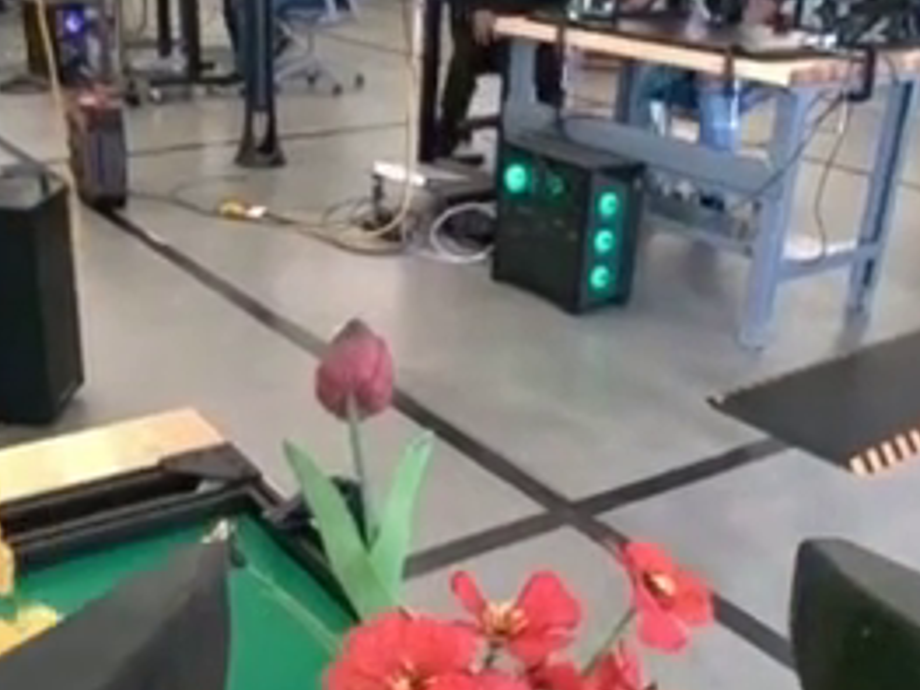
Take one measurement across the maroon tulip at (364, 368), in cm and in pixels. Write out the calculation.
Physical span ≈ 3.9 cm
Edges: (326, 407), (388, 345)
Span in the image = sqrt((388 - 326)^2 + (407 - 345)^2) = 88 px
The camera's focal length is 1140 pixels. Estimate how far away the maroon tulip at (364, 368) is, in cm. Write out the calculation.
Distance from the camera = focal length * physical span / span in the image = 1140 * 3.9 / 88 = 50.5 cm
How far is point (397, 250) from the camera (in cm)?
429.2
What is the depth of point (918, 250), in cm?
429.2
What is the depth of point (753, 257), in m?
3.521
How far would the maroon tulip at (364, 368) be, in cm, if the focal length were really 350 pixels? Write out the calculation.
Distance from the camera = focal length * physical span / span in the image = 350 * 3.9 / 88 = 15.5 cm
